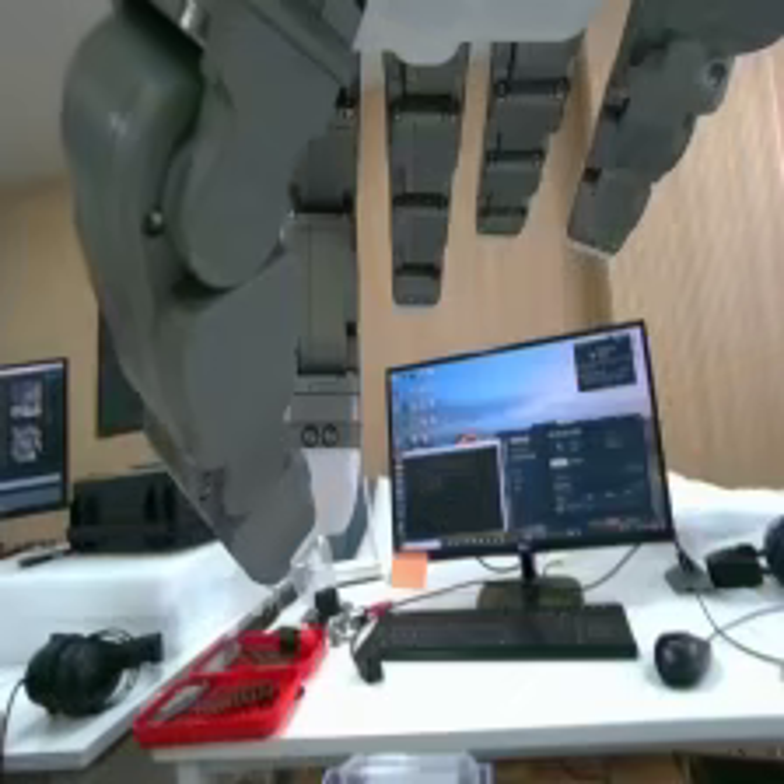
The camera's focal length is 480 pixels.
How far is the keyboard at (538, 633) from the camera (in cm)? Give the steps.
Physical size ≈ 42.4 cm
Opposite edges: (372, 633), (631, 633)
Apparent size = 631 − 372 = 259 px
Distance from the camera = focal length × physical size ÷ apparent size = 480 × 42.4 ÷ 259 = 78.6 cm
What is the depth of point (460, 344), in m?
2.69
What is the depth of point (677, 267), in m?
2.28
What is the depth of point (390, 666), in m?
0.77
